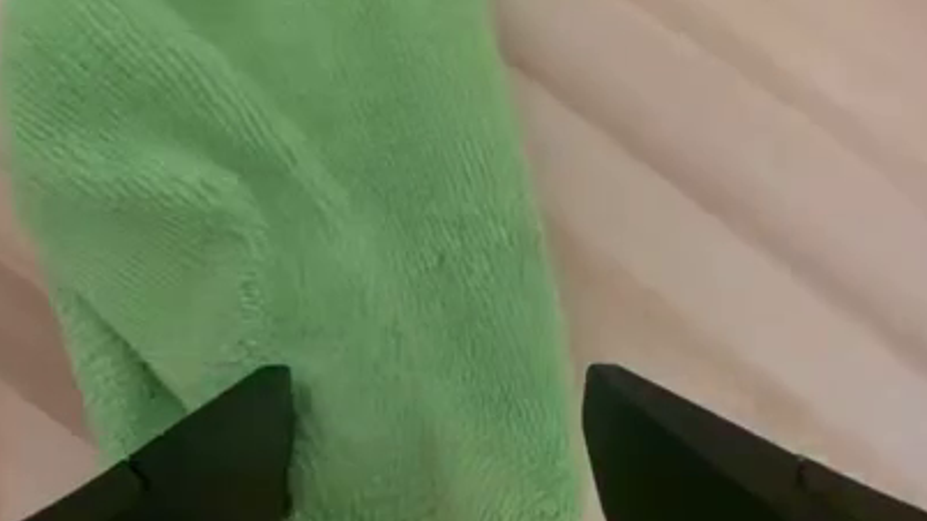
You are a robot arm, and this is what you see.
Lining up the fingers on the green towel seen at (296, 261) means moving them 2.6 centimetres to the left and 0.7 centimetres up.
